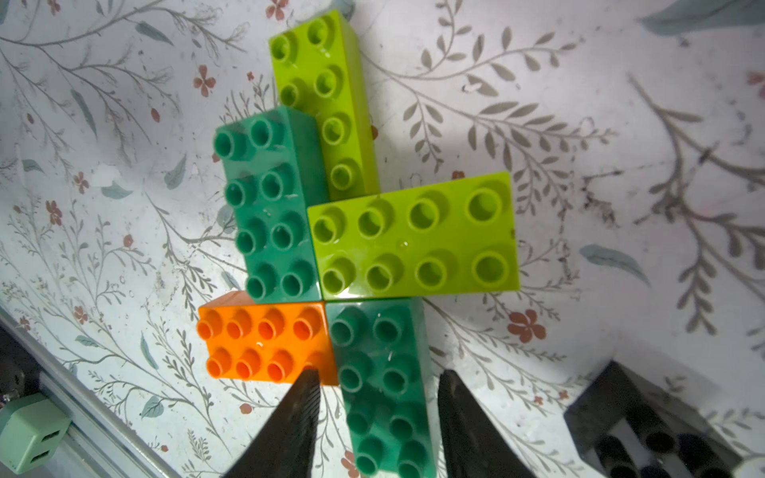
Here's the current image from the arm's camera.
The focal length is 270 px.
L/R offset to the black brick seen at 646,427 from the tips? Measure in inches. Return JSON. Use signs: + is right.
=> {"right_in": 3.4}
